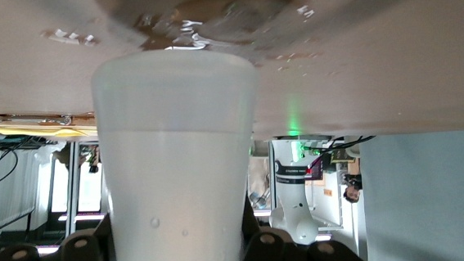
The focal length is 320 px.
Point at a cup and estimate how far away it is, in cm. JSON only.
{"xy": [173, 110], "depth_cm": 10.2}
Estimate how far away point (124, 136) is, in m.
0.108
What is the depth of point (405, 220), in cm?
166.8
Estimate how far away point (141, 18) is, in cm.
13.3
